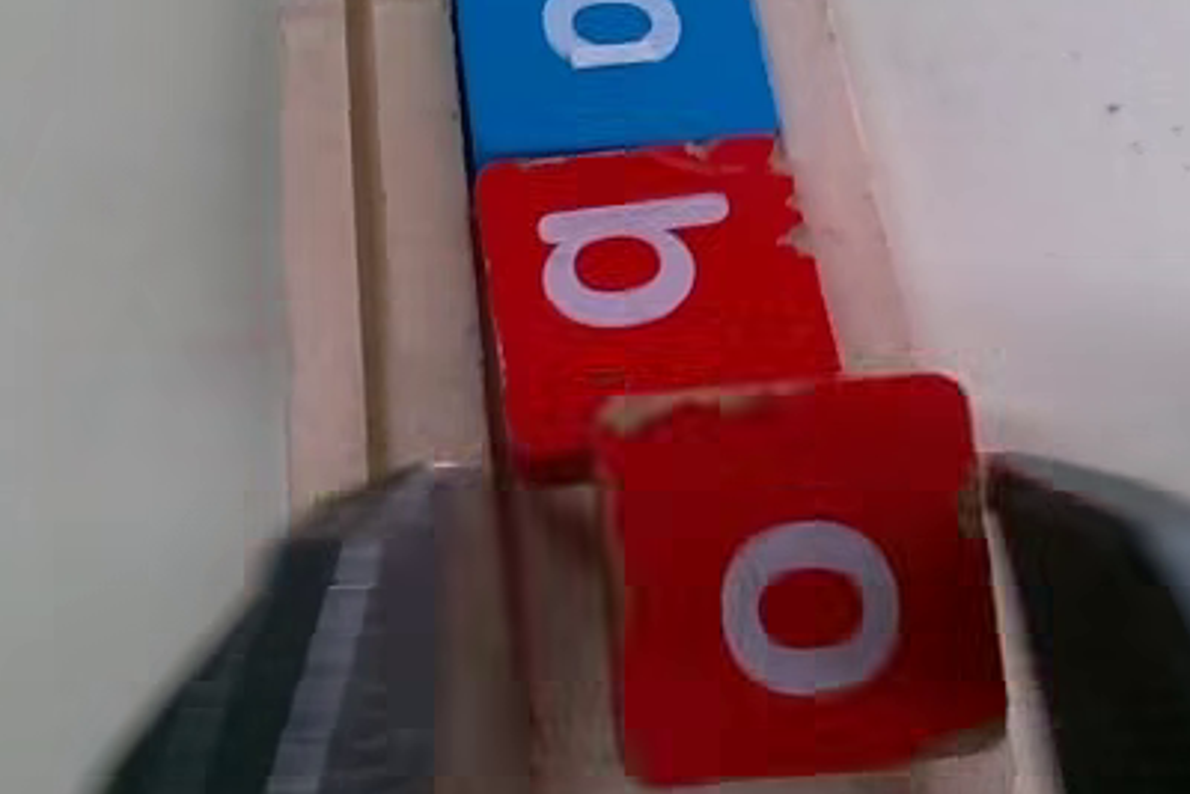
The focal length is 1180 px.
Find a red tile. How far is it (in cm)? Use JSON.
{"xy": [798, 554], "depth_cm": 9.4}
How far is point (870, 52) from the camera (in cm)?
13.5
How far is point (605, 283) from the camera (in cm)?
10.6
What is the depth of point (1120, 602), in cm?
8.0
